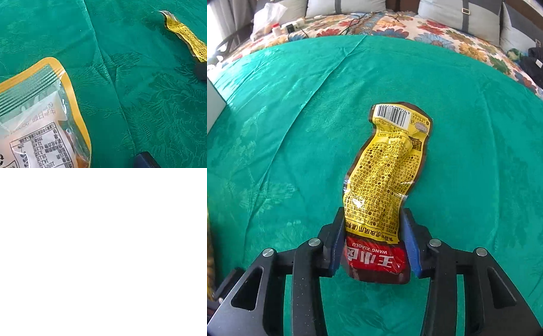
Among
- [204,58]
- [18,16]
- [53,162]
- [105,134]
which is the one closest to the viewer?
[53,162]

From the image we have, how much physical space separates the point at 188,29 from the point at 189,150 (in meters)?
0.17

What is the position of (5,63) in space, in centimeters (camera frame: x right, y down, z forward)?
(-8.9, -2.0, 15.1)

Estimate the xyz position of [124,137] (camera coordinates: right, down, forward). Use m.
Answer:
(0.016, 0.037, 0.127)

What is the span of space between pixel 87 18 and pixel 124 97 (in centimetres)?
12.7

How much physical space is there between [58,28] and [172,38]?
6.11 inches

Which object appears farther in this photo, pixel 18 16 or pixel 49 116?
pixel 18 16

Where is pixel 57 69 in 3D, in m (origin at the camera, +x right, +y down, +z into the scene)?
(-0.028, -0.009, 0.108)

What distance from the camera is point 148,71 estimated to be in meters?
0.18

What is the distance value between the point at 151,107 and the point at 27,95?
3.94 inches

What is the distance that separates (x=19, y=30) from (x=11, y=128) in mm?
139

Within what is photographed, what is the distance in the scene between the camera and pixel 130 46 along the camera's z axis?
203mm

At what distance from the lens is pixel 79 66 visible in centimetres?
16.5

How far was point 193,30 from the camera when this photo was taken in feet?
0.94

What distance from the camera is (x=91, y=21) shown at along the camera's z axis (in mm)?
226

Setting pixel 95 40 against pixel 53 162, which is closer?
pixel 53 162

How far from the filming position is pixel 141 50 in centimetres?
20.1

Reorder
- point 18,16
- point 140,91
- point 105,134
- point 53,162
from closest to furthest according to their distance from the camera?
point 53,162 < point 105,134 < point 140,91 < point 18,16

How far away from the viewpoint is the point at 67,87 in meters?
0.10

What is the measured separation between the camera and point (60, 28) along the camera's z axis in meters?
0.20

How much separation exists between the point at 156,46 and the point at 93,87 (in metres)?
0.11

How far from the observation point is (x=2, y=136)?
8.8 centimetres

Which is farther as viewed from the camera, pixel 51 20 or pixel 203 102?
pixel 51 20
